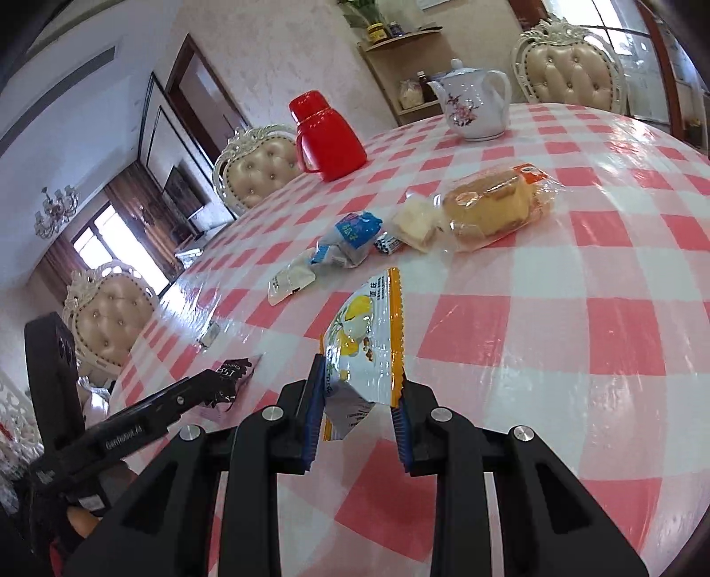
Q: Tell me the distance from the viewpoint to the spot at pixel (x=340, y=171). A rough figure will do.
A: 61 centimeters.
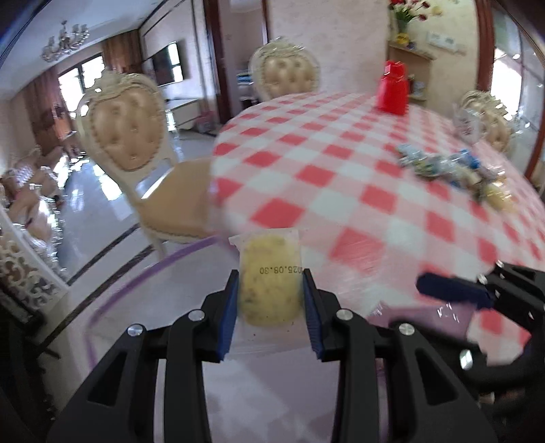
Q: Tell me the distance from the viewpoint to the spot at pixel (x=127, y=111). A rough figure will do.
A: 67 centimeters.
